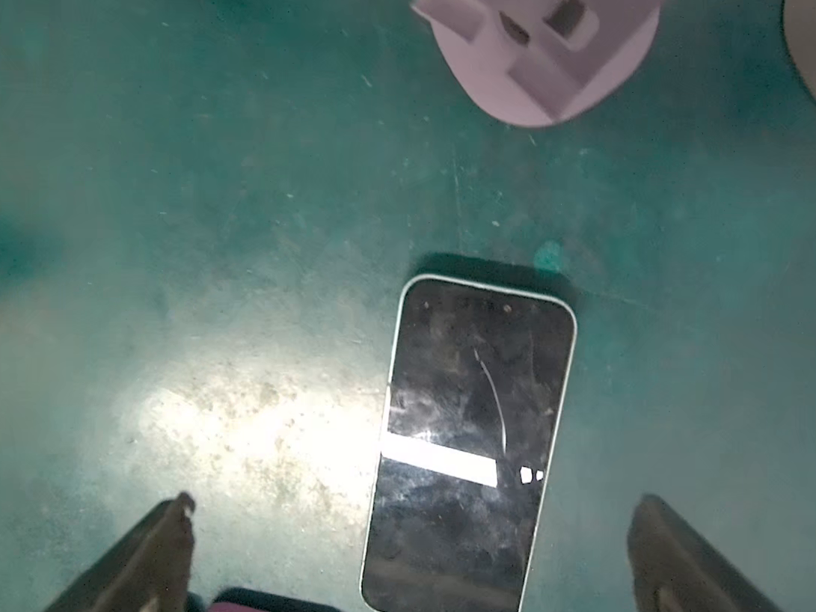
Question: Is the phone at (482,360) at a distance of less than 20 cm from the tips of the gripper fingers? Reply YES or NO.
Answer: YES

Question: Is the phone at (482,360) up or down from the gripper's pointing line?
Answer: down

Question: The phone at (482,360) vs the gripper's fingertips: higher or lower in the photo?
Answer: higher

